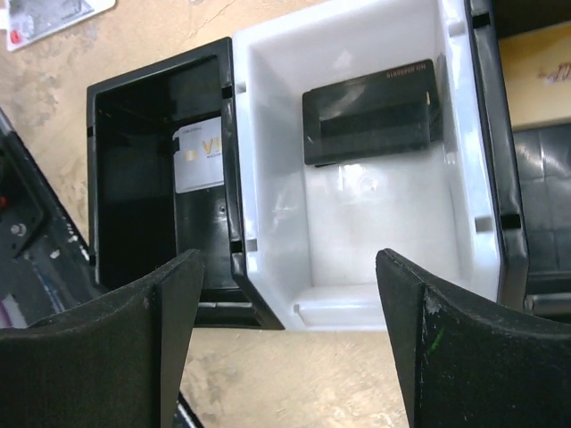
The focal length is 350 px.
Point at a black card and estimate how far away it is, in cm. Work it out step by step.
Pixel: (379, 113)
Edges: (363, 77), (375, 155)
Span in pixels = √((375 - 363)² + (155 - 77)²) = 79 px
True span ≈ 5.5 cm
Distance from the camera = focal length × true span / span in pixels = 350 × 5.5 / 79 = 24.4 cm
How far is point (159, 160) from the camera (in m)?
0.295
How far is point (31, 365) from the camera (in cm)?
5.3
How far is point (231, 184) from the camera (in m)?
0.196
